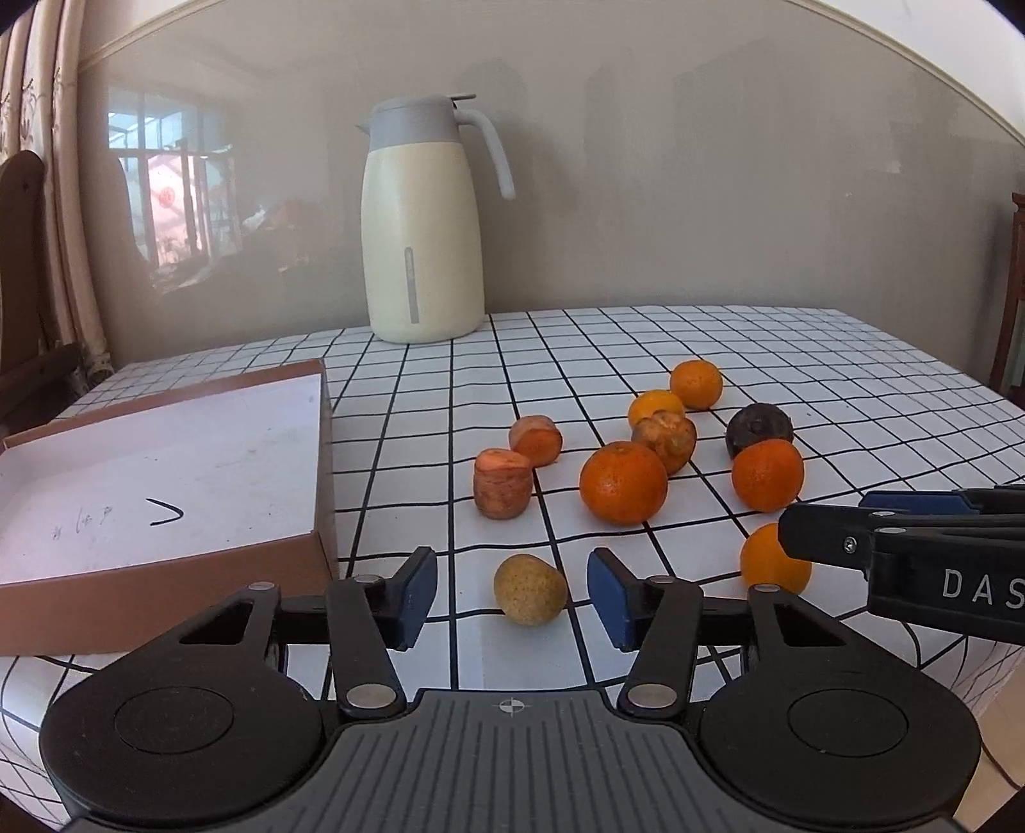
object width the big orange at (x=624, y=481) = 4 cm
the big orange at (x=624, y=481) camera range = 21 cm
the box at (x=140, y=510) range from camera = 24 cm
